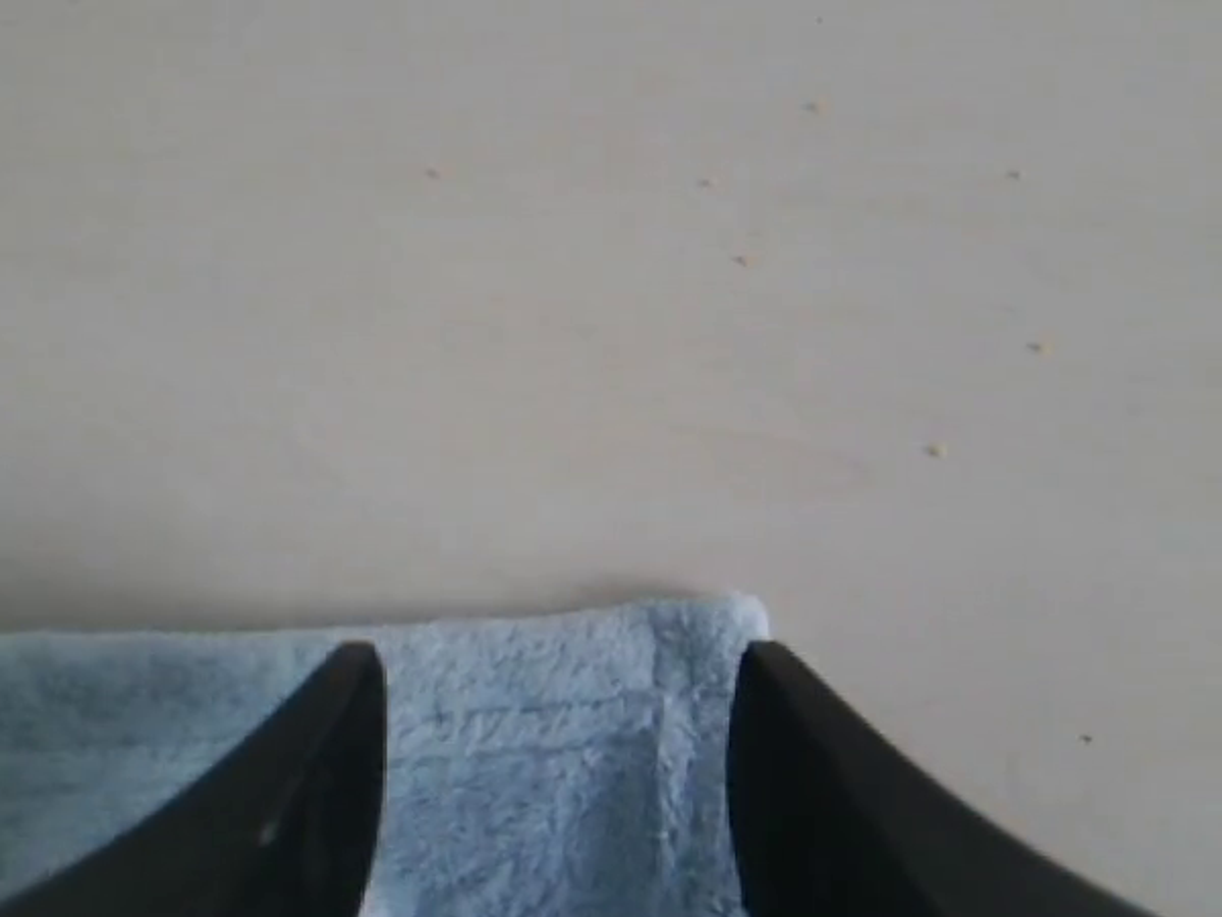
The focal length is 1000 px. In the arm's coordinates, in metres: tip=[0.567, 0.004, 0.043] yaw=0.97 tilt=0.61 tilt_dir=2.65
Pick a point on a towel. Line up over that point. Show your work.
Towel: at (554, 830)
Spot straight below the gripper: (574, 710)
Error right in the image: about -0.003 m
Error up in the image: about -0.018 m
Image right, in the arm's axes = (cos(yaw), sin(yaw)) = (cos(0.97), sin(0.97)) = (0.565, 0.825)
Image up, in the arm's axes = (-sin(yaw), cos(yaw)) = (-0.825, 0.565)
Move = error right * image right + error up * image up = -0.003 * (0.565, 0.825) + (-0.018) * (-0.825, 0.565) = (0.013, -0.013) m
Goal = tip + move = (0.567, 0.004) + (0.013, -0.013) = (0.580, -0.009) m
Length of the move = sqrt(0.013^2 + (-0.013)^2) = 0.018 m
Already lined up (within 0.02 m)? 0.018 < 0.02, so yes
